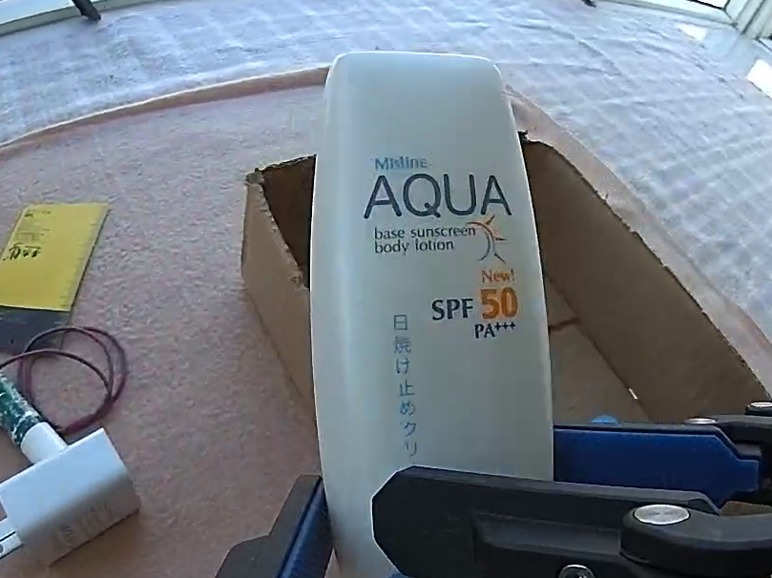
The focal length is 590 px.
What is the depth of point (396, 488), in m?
0.092
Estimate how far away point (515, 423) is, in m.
0.108
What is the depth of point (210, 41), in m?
0.404
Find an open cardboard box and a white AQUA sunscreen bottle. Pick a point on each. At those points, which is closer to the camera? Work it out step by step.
Open cardboard box: at (274, 278), depth ≈ 22.1 cm
White AQUA sunscreen bottle: at (431, 297), depth ≈ 10.6 cm
Depths: 10.6 < 22.1
Answer: white AQUA sunscreen bottle
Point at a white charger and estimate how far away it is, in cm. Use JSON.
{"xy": [69, 513], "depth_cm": 15.7}
